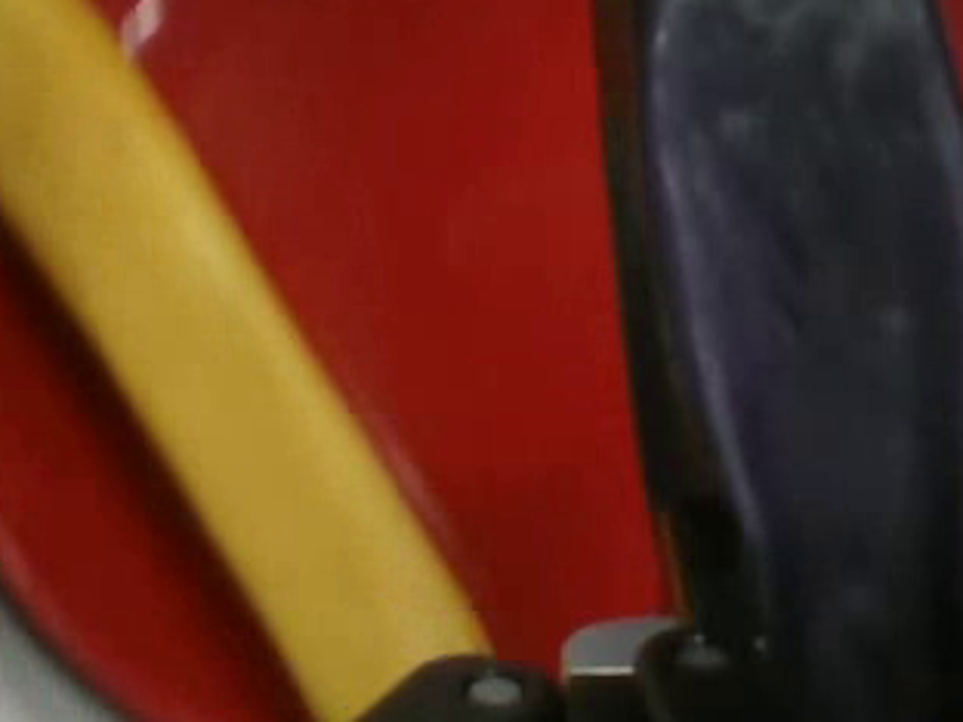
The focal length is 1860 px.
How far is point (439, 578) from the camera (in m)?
0.327
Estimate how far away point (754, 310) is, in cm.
17.0
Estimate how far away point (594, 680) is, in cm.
14.3
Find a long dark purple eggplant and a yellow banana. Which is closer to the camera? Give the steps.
Long dark purple eggplant: at (804, 242), depth ≈ 17.3 cm
Yellow banana: at (29, 81), depth ≈ 34.4 cm
Compare the depths: 17.3 < 34.4
Answer: long dark purple eggplant
